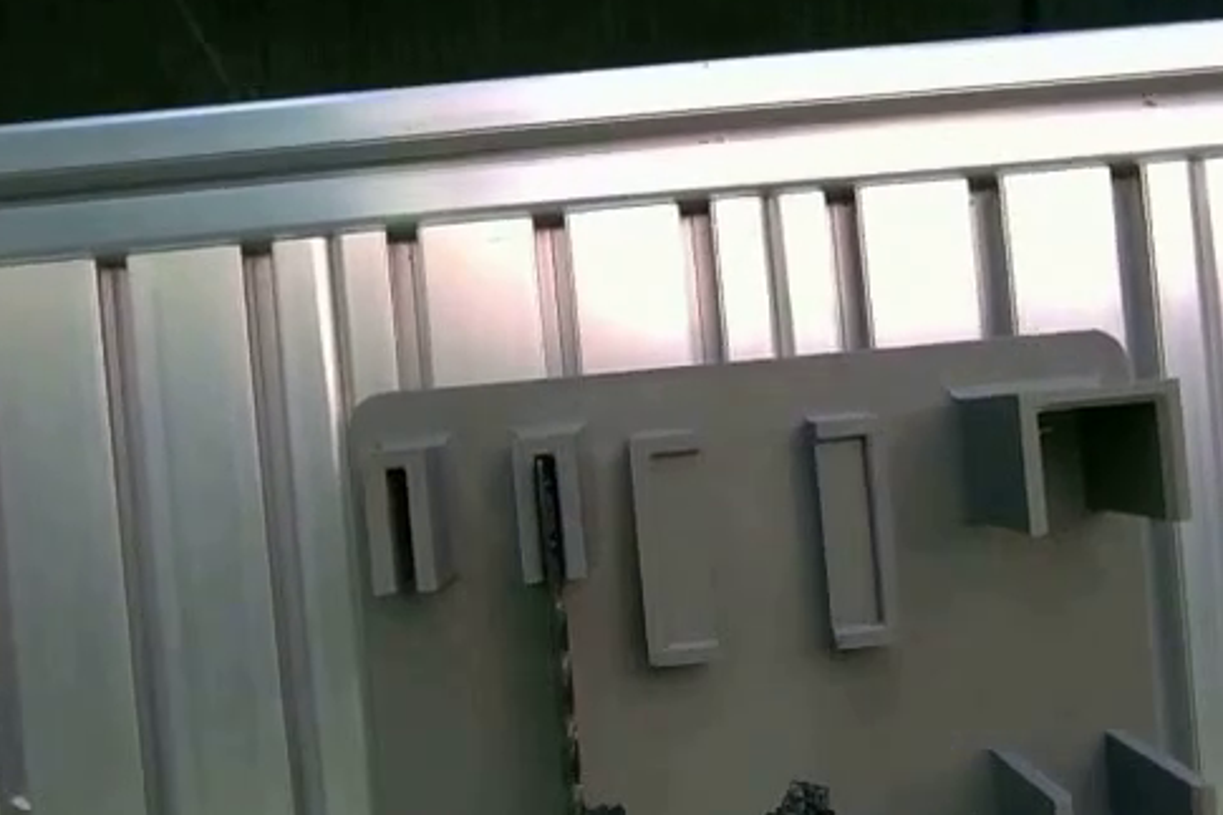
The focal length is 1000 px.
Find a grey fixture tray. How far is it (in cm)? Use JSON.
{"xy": [861, 571], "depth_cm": 25.5}
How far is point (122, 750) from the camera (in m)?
0.267
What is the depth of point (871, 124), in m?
0.272
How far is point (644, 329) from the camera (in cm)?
27.0
